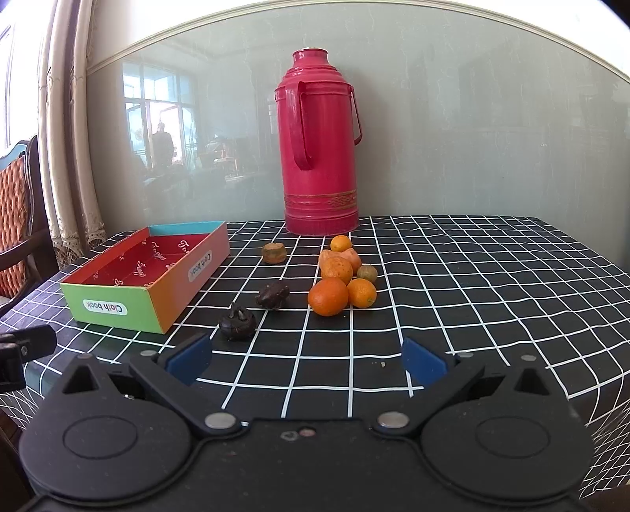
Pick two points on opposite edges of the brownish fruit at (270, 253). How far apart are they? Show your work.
Actual size ≈ 3.6 cm
Edge pixels: (262, 253), (286, 253)
Size in pixels = 286 - 262 = 24 px
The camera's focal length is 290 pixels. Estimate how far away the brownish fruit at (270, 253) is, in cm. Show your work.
Depth = focal length · actual size / size in pixels = 290 · 3.6 / 24 = 43.5 cm
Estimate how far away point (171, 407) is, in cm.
6.0
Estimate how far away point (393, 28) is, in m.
0.465
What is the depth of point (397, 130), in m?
0.562
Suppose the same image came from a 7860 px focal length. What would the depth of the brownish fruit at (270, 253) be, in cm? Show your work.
Depth = focal length · actual size / size in pixels = 7860 · 3.6 / 24 = 1179.0 cm
